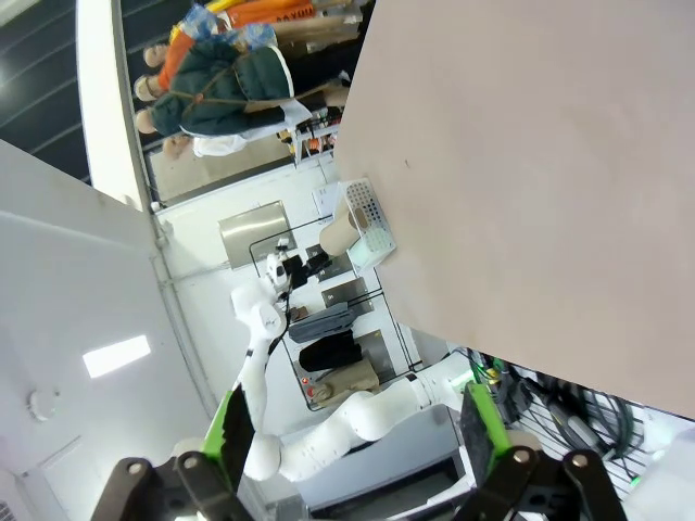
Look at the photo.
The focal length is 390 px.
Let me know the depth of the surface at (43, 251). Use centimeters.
187.1 cm.
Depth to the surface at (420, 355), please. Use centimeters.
It's 433.8 cm away.
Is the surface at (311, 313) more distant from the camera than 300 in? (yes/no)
no
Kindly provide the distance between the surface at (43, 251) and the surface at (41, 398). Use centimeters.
91.9 cm or so.
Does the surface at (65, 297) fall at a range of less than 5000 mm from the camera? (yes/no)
yes
